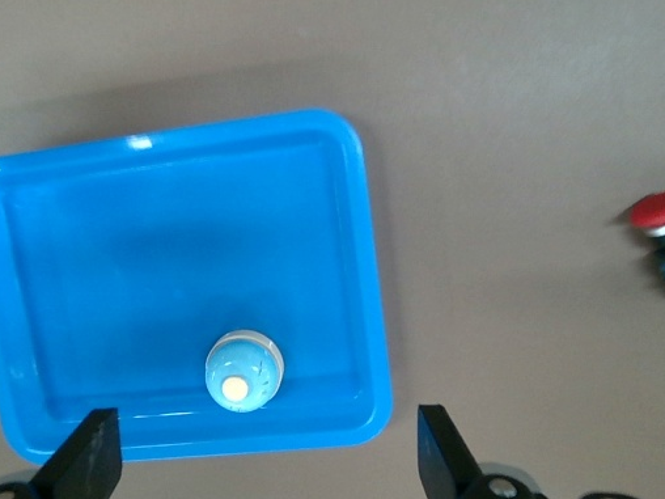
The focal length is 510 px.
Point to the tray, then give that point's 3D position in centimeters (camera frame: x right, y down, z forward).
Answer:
(76, 256), at (-21.4, 0.6, 41.1)

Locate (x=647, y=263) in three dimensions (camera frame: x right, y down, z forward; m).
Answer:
(0.240, 0.011, 0.400)

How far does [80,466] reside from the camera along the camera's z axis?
0.121m

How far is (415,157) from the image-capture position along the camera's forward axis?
1.279ft

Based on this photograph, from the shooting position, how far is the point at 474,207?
1.299 ft

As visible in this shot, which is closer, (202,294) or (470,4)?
(470,4)

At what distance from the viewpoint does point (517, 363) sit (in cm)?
41.9

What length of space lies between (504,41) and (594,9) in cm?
6.5

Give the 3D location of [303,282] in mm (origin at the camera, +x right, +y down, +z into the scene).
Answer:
(-24, 26, 409)

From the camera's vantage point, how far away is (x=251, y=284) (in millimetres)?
411

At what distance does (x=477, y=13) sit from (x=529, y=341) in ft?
0.835

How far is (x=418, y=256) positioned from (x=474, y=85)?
13.5 centimetres

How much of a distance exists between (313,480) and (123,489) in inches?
6.87

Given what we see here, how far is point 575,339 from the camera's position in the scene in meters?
0.414

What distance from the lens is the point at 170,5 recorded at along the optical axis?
37.3 cm

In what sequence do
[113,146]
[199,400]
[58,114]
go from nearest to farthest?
[113,146], [58,114], [199,400]

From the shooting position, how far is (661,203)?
0.373 meters
